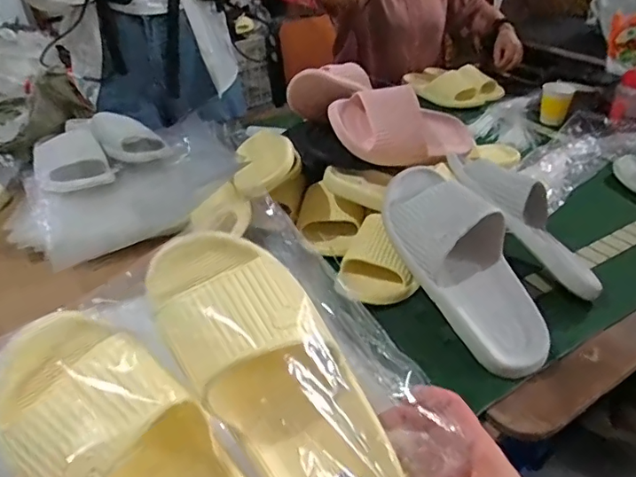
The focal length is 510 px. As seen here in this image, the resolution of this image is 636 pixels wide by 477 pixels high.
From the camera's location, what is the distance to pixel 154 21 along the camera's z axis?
1076 millimetres

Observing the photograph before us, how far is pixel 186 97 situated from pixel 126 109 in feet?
0.456

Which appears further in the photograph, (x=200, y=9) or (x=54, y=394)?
(x=200, y=9)

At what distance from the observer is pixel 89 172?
34.56 inches

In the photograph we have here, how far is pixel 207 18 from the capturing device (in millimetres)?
1124

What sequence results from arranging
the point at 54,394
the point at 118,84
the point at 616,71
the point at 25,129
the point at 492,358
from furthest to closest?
the point at 616,71 → the point at 118,84 → the point at 25,129 → the point at 492,358 → the point at 54,394

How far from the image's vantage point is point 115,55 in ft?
3.634

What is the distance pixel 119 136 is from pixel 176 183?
201 millimetres

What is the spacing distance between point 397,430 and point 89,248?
1.659ft

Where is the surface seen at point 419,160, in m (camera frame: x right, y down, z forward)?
(0.150, -0.116, 0.749)

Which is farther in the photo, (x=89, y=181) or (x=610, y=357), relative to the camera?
(x=89, y=181)

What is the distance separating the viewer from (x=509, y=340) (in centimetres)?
55.7

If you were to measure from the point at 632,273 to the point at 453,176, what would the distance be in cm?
32.1

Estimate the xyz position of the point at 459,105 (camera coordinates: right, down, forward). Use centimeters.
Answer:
(38.2, -35.9, 135.7)

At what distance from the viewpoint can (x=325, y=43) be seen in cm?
165.2

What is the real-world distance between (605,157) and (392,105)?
60.7 centimetres

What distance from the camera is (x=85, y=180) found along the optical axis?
2.808 feet

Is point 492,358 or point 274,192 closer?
point 492,358

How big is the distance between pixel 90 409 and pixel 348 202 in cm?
51.2

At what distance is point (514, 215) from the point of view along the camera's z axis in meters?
0.673

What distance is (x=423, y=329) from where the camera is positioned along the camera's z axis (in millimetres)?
635

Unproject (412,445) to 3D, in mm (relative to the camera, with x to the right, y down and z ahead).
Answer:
(68, 149, 364)

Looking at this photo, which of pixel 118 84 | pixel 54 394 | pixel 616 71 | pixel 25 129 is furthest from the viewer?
pixel 616 71
